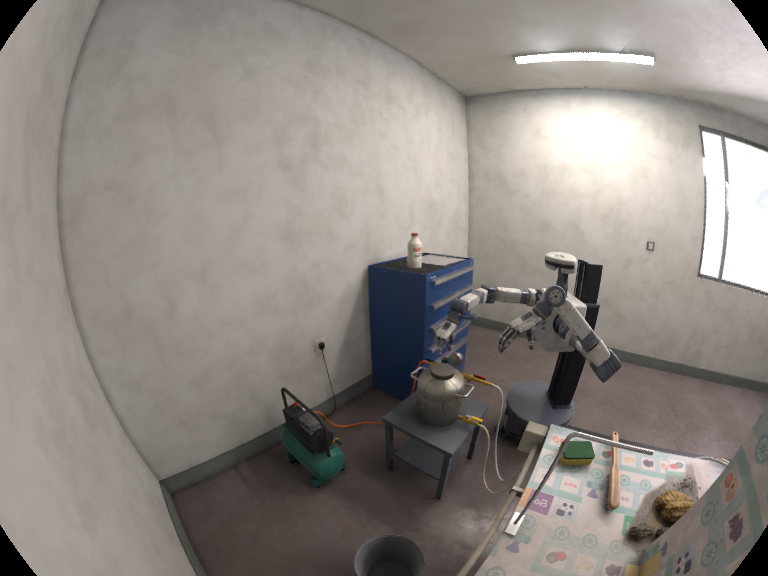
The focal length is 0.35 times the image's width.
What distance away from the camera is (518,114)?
216.5cm

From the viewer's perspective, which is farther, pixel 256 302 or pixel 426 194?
pixel 426 194

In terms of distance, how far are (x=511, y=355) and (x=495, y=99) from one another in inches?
105.82

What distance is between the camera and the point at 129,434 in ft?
2.438

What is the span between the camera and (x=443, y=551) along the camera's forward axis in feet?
2.519

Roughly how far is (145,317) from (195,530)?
1075 mm

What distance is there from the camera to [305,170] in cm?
131.7

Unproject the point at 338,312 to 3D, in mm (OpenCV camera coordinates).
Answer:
(-285, 153, 1682)

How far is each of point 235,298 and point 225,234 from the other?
305mm

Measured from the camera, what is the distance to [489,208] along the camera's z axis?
268.7 centimetres

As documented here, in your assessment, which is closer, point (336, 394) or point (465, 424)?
point (465, 424)

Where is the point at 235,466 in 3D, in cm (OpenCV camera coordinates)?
(-87.4, 105.0, 119.1)

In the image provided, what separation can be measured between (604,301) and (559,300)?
2081 millimetres

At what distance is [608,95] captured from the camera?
4.826 ft

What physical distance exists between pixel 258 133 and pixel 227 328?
95.3cm

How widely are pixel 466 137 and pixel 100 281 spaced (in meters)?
3.268

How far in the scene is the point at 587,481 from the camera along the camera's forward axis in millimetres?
414

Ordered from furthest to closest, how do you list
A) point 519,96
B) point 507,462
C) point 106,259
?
point 519,96, point 507,462, point 106,259

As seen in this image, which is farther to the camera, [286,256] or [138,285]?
[286,256]

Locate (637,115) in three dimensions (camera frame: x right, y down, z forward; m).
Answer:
(2.343, -1.594, 1.345)

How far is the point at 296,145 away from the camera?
1.239 meters

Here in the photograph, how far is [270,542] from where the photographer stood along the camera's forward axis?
0.774 metres

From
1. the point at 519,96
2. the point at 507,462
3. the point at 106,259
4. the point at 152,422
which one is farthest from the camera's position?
the point at 519,96
